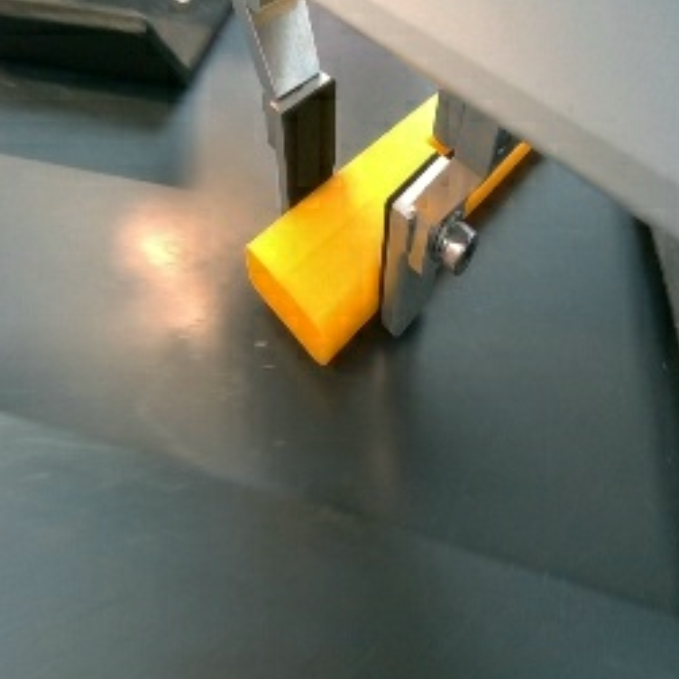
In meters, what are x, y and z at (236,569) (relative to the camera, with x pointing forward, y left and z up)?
(0.085, 0.021, -0.035)

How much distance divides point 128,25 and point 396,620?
188 millimetres

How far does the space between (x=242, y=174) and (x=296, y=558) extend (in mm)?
131

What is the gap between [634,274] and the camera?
157mm

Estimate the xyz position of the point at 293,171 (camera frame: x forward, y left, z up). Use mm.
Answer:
(152, 17, 46)

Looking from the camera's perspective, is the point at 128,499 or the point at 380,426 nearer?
the point at 128,499

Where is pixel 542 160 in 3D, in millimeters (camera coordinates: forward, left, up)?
(187, -90, 59)

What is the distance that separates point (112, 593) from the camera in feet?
0.243

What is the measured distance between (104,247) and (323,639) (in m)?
0.141

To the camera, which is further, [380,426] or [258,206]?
[258,206]

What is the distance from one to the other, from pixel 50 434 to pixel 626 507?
16.1cm

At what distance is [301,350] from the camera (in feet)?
0.464

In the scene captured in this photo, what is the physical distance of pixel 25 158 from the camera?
0.186m

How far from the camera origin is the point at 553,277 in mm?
157

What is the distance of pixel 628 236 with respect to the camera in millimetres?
166

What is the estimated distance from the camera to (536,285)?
155 mm

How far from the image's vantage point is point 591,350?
0.467ft

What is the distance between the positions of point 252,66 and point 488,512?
0.646 ft

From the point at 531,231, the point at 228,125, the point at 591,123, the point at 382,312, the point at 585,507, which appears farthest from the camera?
the point at 228,125

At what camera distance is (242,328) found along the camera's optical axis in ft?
0.477

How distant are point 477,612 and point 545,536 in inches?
1.54

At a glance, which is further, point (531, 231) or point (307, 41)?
point (531, 231)

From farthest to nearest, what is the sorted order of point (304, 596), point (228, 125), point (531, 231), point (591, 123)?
point (228, 125)
point (531, 231)
point (304, 596)
point (591, 123)
